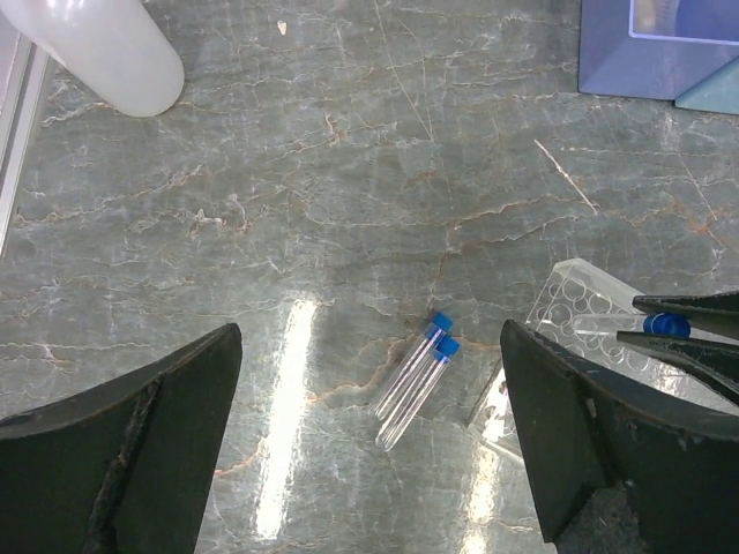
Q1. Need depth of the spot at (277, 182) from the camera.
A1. about 31.8 centimeters

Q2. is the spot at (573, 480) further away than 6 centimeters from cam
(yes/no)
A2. yes

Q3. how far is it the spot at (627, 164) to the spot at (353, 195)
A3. about 20.0 centimeters

